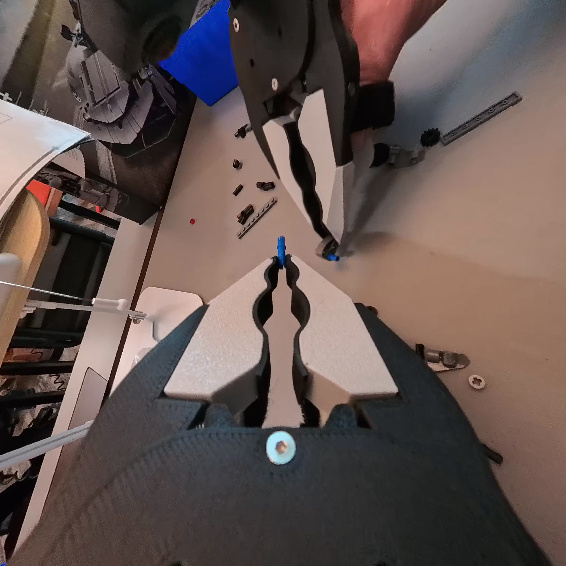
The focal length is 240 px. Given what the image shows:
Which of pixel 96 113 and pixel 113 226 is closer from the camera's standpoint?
pixel 96 113

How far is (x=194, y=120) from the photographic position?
1.444 ft

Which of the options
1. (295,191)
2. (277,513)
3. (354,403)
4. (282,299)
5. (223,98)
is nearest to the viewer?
(277,513)

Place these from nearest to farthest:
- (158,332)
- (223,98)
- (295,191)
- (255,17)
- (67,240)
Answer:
(255,17) → (295,191) → (158,332) → (223,98) → (67,240)

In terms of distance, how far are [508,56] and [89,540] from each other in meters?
0.319

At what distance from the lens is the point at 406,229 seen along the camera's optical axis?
0.186 metres

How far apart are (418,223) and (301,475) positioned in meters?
0.189

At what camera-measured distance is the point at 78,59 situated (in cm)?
31.7

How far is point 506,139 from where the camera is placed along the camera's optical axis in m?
0.164

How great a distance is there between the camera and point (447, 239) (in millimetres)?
169

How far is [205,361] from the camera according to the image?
7.2 centimetres

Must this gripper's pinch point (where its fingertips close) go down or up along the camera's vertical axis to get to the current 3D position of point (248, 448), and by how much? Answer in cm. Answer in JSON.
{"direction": "down", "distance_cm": 5.0}

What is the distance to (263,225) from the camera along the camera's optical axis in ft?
0.899

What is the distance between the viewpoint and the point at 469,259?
15.9 cm

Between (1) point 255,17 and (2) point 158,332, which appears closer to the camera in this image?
(1) point 255,17

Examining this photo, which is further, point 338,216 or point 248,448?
point 338,216

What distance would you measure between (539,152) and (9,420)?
9.164 feet

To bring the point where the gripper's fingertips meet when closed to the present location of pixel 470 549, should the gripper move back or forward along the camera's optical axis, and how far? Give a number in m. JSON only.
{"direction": "back", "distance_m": 0.114}

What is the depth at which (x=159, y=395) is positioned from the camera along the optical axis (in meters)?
0.063

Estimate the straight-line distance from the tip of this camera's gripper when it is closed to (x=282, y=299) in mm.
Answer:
89

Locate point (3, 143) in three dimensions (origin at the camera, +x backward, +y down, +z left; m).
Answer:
(-0.203, -0.119, 0.239)

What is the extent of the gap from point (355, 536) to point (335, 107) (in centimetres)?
16.3

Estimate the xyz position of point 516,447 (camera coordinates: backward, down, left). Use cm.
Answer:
(-12.8, 8.8, -12.5)

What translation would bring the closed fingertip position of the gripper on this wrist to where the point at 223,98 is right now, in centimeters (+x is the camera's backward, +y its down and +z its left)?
(-24.9, -29.5, 10.1)

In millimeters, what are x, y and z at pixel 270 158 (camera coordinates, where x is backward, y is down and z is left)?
(-189, -100, 10)

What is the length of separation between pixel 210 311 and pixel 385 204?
176mm
